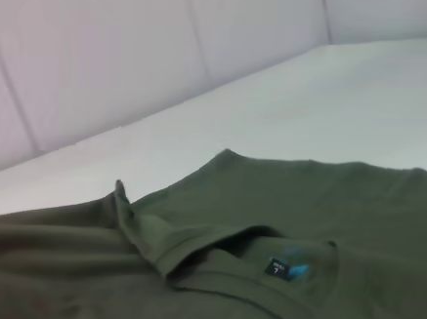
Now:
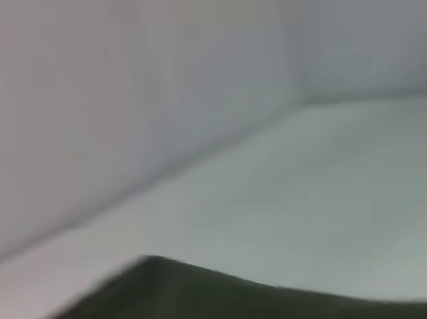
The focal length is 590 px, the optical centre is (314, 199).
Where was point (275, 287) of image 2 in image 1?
[321, 161]
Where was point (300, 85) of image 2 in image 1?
[326, 24]
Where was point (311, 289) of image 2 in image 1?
[352, 162]
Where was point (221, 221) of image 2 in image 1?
[263, 122]
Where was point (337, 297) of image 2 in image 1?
[375, 166]
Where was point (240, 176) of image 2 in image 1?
[275, 92]
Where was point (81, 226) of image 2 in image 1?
[131, 125]
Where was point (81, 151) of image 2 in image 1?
[134, 57]
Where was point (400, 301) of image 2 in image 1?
out of view
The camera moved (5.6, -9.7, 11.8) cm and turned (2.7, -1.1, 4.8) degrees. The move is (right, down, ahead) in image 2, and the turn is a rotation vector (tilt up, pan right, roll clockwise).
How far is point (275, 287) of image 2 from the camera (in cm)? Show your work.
Same point in image 1: (321, 161)
Lens distortion: small
Corrected for the turn = (321, 161) rotated by (-2.7, 1.1, -4.8) degrees = (330, 188)
Parallax in y = 188 - 287 = -99 px
Pixels from centre = 188 - 199 = -11 px
Depth = (focal length * move down - pixels from centre * move ahead) / parallax = (590 * (-9.7) - (-11) * 11.8) / (-99) = (-5723 - (-129.8)) / (-99) = -5593.2 / (-99) = 56.5 cm
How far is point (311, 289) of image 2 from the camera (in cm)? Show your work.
Same point in image 1: (352, 162)
Lens distortion: small
Corrected for the turn = (352, 162) rotated by (-2.7, 1.1, -4.8) degrees = (361, 186)
Parallax in y = 186 - 289 = -103 px
Pixels from centre = 186 - 199 = -13 px
Depth = (focal length * move down - pixels from centre * move ahead) / parallax = (590 * (-9.7) - (-13) * 11.8) / (-103) = (-5723 - (-153.4)) / (-103) = -5569.6 / (-103) = 54.1 cm
